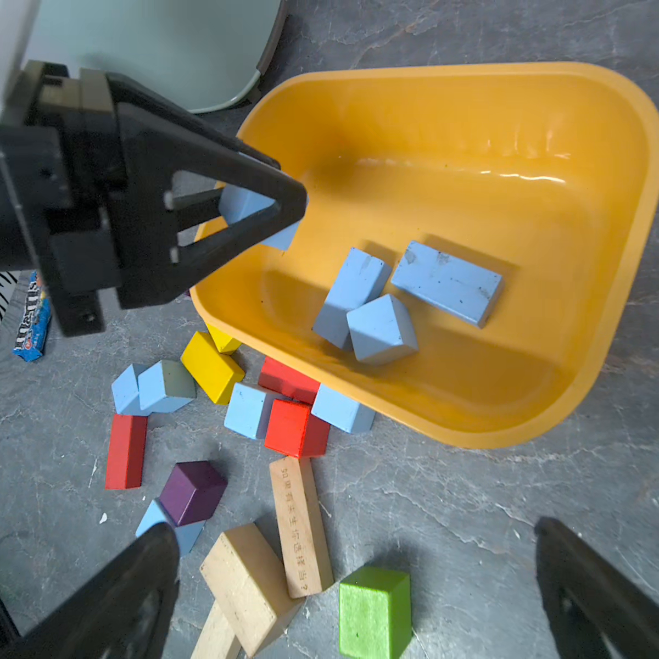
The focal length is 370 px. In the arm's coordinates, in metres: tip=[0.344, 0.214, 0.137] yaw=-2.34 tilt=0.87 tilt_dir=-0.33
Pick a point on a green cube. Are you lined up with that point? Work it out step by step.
Green cube: at (375, 591)
Spot straight below the gripper: (458, 491)
Error right in the image ≈ -0.038 m
Error up in the image ≈ -0.044 m
Image right, in the arm's axes = (cos(yaw), sin(yaw)) = (cos(-2.34), sin(-2.34)) = (-0.696, -0.718)
Image up, in the arm's axes = (-sin(yaw), cos(yaw)) = (0.718, -0.696)
Move = error right × image right + error up × image up = -0.038 × (-0.696, -0.718) + (-0.044) × (0.718, -0.696) = (-0.005, 0.058) m
New position = tip + move = (0.344, 0.214) + (-0.005, 0.058) = (0.339, 0.272) m
Distance to move = √((-0.005)² + 0.058²) = 0.058 m
Lined up (within 0.02 m)? 0.058 ≥ 0.02, so no
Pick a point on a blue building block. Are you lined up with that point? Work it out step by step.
Blue building block: at (434, 275)
Spot straight below the gripper: (458, 491)
Error right in the image ≈ -0.002 m
Error up in the image ≈ 0.112 m
Image right, in the arm's axes = (cos(yaw), sin(yaw)) = (cos(-2.34), sin(-2.34)) = (-0.696, -0.718)
Image up, in the arm's axes = (-sin(yaw), cos(yaw)) = (0.718, -0.696)
Move = error right × image right + error up × image up = -0.002 × (-0.696, -0.718) + 0.112 × (0.718, -0.696) = (0.082, -0.077) m
New position = tip + move = (0.344, 0.214) + (0.082, -0.077) = (0.426, 0.137) m
Distance to move = √(0.082² + (-0.077)²) = 0.112 m
Lined up (within 0.02 m)? 0.112 ≥ 0.02, so no
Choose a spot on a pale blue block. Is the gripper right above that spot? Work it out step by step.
Pale blue block: at (379, 323)
Spot straight below the gripper: (458, 491)
Error right in the image ≈ -0.032 m
Error up in the image ≈ 0.085 m
Image right, in the arm's axes = (cos(yaw), sin(yaw)) = (cos(-2.34), sin(-2.34)) = (-0.696, -0.718)
Image up, in the arm's axes = (-sin(yaw), cos(yaw)) = (0.718, -0.696)
Move = error right × image right + error up × image up = -0.032 × (-0.696, -0.718) + 0.085 × (0.718, -0.696) = (0.083, -0.036) m
New position = tip + move = (0.344, 0.214) + (0.083, -0.036) = (0.427, 0.178) m
Distance to move = √(0.083² + (-0.036)²) = 0.090 m
Lined up (within 0.02 m)? 0.090 ≥ 0.02, so no
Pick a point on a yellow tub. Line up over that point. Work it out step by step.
Yellow tub: at (507, 163)
Spot straight below the gripper: (458, 491)
Error right in the image ≈ 0.045 m
Error up in the image ≈ 0.174 m
Image right, in the arm's axes = (cos(yaw), sin(yaw)) = (cos(-2.34), sin(-2.34)) = (-0.696, -0.718)
Image up, in the arm's axes = (-sin(yaw), cos(yaw)) = (0.718, -0.696)
Move = error right × image right + error up × image up = 0.045 × (-0.696, -0.718) + 0.174 × (0.718, -0.696) = (0.094, -0.153) m
New position = tip + move = (0.344, 0.214) + (0.094, -0.153) = (0.438, 0.061) m
Distance to move = √(0.094² + (-0.153)²) = 0.180 m
Already lined up (within 0.02 m)? 0.180 ≥ 0.02, so no
